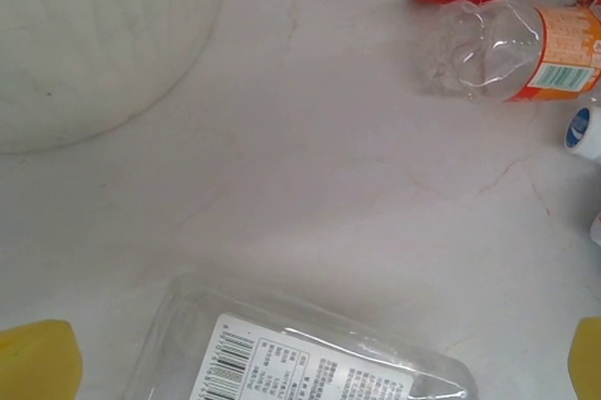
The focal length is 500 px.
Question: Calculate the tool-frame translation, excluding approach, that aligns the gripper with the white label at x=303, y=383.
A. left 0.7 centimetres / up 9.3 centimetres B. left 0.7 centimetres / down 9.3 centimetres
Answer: B.

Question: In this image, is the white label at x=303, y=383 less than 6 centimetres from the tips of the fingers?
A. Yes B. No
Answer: B.

